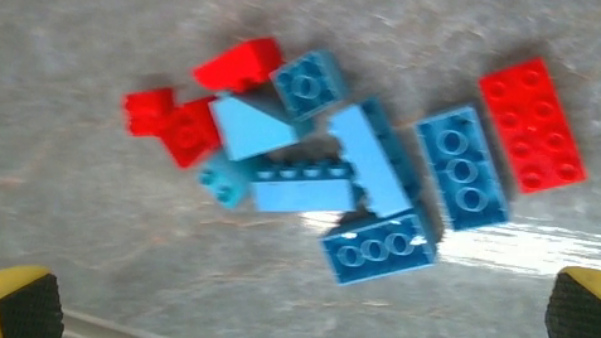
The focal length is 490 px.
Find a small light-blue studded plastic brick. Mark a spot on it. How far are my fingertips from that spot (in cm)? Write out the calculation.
Where the fingertips would meet: pixel (303, 288), depth ≈ 9.3 cm
Small light-blue studded plastic brick: pixel (451, 135), depth ≈ 26.2 cm
Ahead = object depth − fingertip depth = 26.2 − 9.3 = 16.9 cm
Right of the fingertips ≈ 8.0 cm
Down from the fingertips ≈ -1.8 cm
Straight-line distance = √(ahead² + right² + down²) = √(16.9² + 8.0² + (-1.8)²) = 18.8 cm
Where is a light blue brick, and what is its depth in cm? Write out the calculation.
Position in the image: (373, 148)
Edges: (349, 107), (403, 210)
Size in pixels = √((403 − 349)² + (210 − 107)²) = 116 px
Real size ≈ 6.3 cm
Depth = focal length × real size / size in pixels = 490 × 6.3 / 116 = 26.6 cm
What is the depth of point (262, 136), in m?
0.295
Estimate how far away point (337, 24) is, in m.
0.296
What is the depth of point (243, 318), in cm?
36.7
